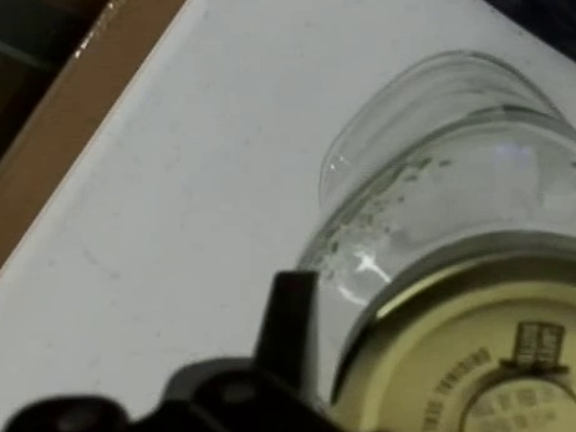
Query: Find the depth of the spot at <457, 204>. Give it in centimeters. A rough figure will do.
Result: 17 cm
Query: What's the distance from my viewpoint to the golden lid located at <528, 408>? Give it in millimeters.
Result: 144 mm
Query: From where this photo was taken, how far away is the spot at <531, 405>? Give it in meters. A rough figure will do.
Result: 0.14 m
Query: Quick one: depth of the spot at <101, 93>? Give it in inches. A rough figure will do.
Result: 14 in
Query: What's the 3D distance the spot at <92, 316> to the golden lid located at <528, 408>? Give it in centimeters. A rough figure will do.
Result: 23 cm
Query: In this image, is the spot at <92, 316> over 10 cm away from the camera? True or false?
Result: true
